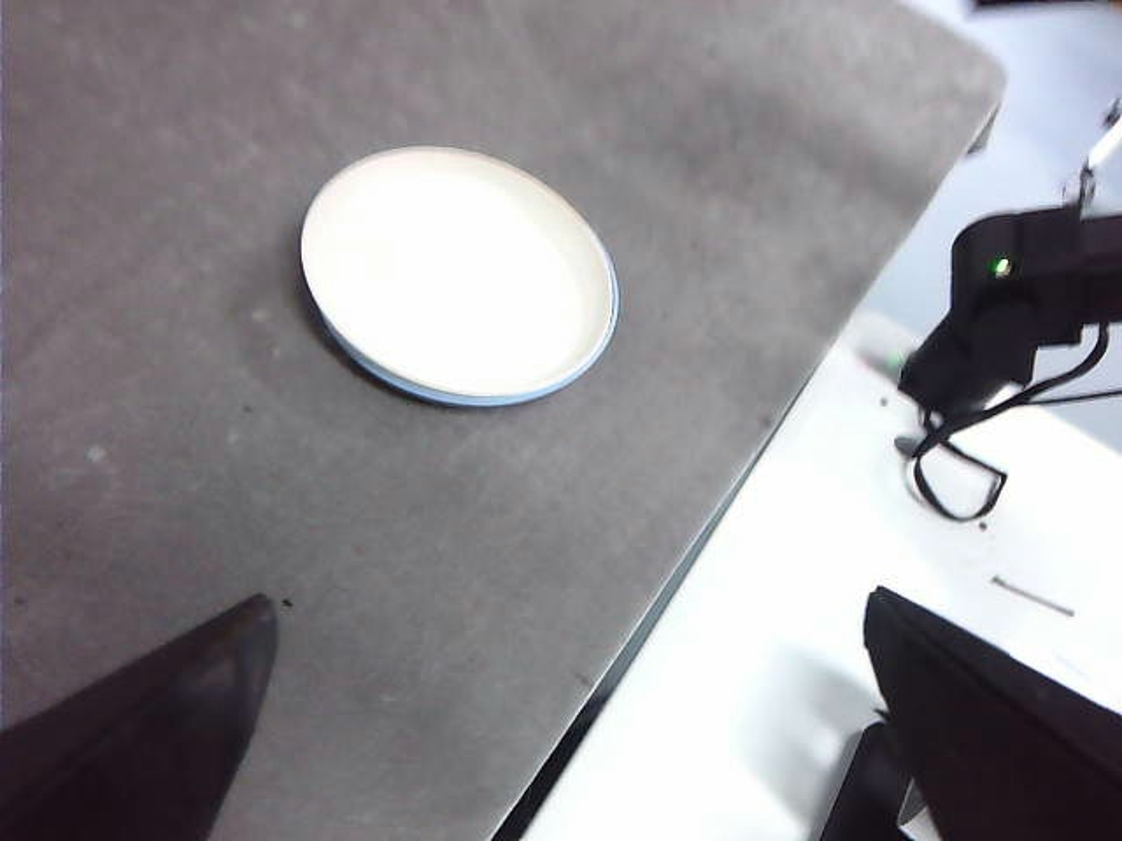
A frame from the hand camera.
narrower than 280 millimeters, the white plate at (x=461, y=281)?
Yes.
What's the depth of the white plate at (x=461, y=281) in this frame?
Depth: 21.4 inches.
